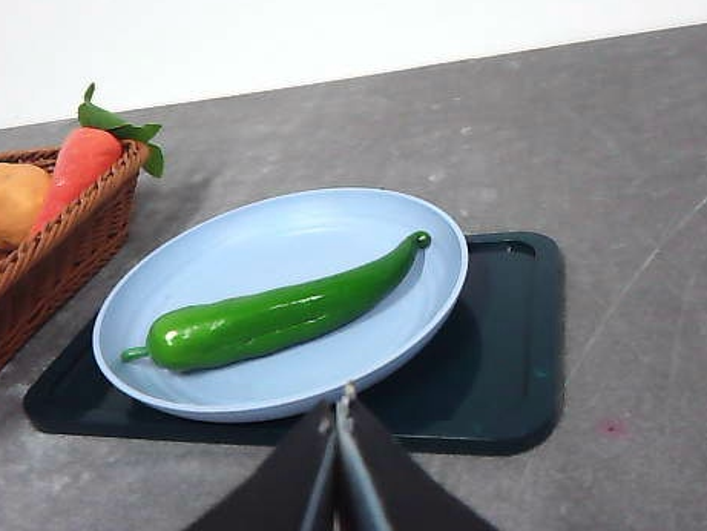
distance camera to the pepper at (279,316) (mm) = 337
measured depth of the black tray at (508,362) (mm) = 315
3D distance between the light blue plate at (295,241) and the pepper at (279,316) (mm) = 107
